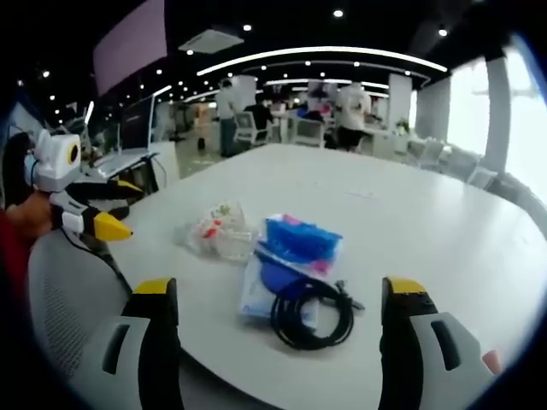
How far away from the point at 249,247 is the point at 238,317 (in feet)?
0.432

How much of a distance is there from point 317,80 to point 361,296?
3473mm

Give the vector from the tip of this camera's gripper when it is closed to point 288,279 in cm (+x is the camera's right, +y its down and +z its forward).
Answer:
(0.6, 6.5, 13.3)

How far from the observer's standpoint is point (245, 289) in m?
0.239

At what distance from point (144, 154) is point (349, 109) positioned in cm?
259.4

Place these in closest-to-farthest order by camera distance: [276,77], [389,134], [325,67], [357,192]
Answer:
[357,192]
[389,134]
[325,67]
[276,77]

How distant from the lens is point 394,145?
2.493 meters

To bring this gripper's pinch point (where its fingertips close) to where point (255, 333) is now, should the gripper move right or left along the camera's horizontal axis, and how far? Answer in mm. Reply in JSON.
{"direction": "left", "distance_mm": 40}

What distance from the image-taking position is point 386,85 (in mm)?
3952

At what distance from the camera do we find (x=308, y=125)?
95.45 inches

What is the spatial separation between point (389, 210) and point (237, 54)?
198.45 inches

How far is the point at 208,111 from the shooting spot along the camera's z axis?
4.896 m

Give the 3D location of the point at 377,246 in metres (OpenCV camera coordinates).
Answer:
(0.209, 0.094, 0.330)

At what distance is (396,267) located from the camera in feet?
0.893

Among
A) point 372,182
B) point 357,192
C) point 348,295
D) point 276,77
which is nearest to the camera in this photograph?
point 348,295

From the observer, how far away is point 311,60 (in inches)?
153.70

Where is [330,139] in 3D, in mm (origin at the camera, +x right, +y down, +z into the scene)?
(801, -930, 2541)

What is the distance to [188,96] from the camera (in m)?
4.516

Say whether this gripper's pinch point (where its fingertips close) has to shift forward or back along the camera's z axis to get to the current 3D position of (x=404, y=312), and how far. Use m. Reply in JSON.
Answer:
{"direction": "back", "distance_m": 0.074}

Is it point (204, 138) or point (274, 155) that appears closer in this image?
point (274, 155)

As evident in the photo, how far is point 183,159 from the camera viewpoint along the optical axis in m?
4.173

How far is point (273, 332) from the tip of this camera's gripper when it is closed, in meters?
0.136

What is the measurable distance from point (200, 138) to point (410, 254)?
5.555 meters

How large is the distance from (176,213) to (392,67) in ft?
18.786

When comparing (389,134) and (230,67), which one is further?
(230,67)

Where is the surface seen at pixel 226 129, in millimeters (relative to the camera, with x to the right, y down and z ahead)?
(-1111, -1572, 3634)

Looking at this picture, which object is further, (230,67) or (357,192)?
(230,67)
